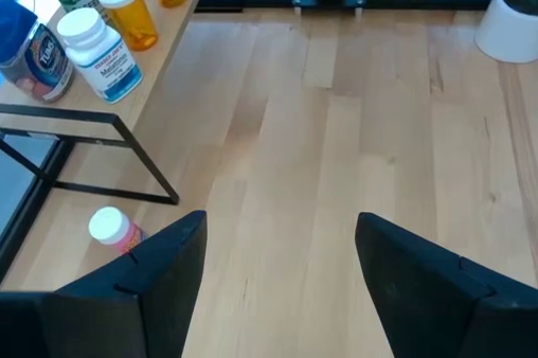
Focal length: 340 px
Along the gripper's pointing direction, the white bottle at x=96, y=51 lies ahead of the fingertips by 231 mm.
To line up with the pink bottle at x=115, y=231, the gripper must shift left.
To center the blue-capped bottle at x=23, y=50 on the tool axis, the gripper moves 226 mm left and 52 mm up.
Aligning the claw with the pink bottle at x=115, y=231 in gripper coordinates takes 156 mm left and 130 mm down.
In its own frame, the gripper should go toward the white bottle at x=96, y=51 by 152 mm left and 51 mm up.
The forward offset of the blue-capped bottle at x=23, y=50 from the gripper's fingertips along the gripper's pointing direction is 242 mm.
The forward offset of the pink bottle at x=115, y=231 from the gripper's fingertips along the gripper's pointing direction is 223 mm.
